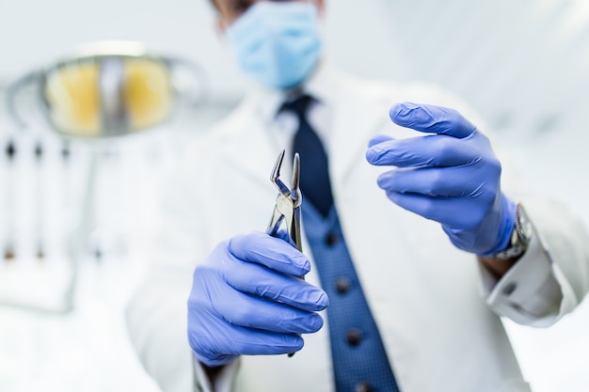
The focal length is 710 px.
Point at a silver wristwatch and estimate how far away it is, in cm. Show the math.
Pixel: (517, 237)
Endpoints: (506, 258), (527, 215)
Apparent size = sqrt((527 - 506)^2 + (258 - 215)^2) = 48 px
Physical size: about 4.9 cm
Distance from the camera = focal length * physical size / apparent size = 710 * 4.9 / 48 = 72.5 cm
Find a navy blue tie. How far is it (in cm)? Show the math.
Pixel: (310, 159)
Endpoints: (297, 98), (324, 215)
Apparent size = sqrt((324 - 297)^2 + (215 - 98)^2) = 120 px
Physical size: about 15.3 cm
Distance from the camera = focal length * physical size / apparent size = 710 * 15.3 / 120 = 90.5 cm
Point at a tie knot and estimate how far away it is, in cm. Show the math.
Pixel: (297, 105)
Endpoints: (278, 112), (312, 101)
Apparent size = sqrt((312 - 278)^2 + (112 - 101)^2) = 36 px
Physical size: about 5.0 cm
Distance from the camera = focal length * physical size / apparent size = 710 * 5.0 / 36 = 98.6 cm
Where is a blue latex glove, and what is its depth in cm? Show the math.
Pixel: (447, 176)
Endpoints: (390, 108), (505, 245)
Apparent size = sqrt((505 - 390)^2 + (245 - 108)^2) = 179 px
Physical size: about 17.0 cm
Distance from the camera = focal length * physical size / apparent size = 710 * 17.0 / 179 = 67.4 cm
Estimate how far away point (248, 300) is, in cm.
66.1
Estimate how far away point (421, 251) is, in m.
0.84
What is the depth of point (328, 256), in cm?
83.2
